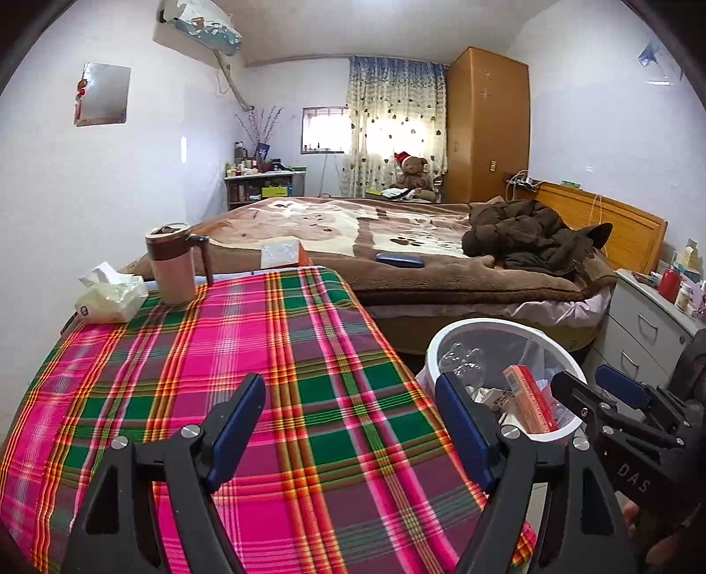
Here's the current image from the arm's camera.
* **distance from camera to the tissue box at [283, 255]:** 56.7 centimetres
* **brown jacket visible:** yes
